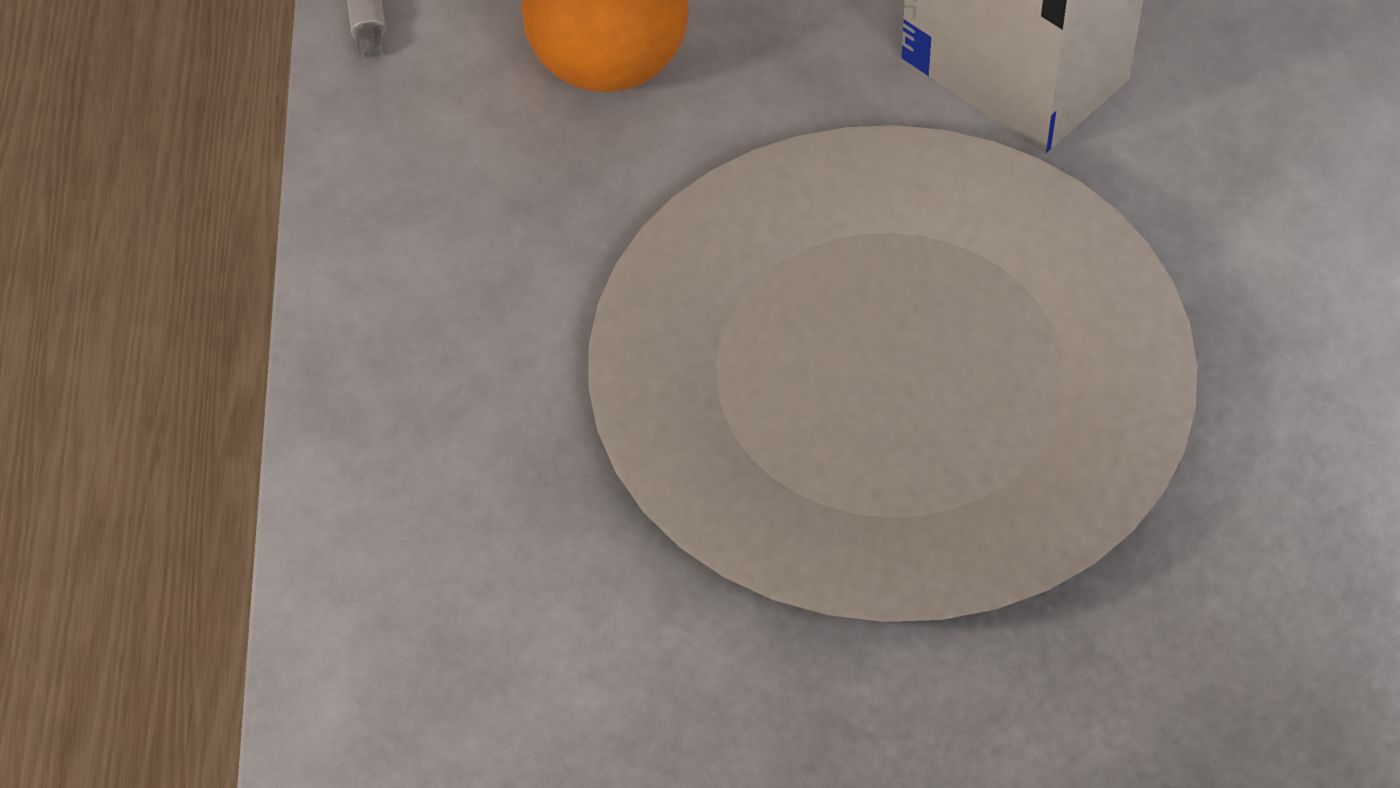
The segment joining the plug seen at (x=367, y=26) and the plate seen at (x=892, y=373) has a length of 32.9 cm.
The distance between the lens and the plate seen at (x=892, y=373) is 102.6 cm.
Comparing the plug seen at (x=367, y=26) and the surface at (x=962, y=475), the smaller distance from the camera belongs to the surface at (x=962, y=475).
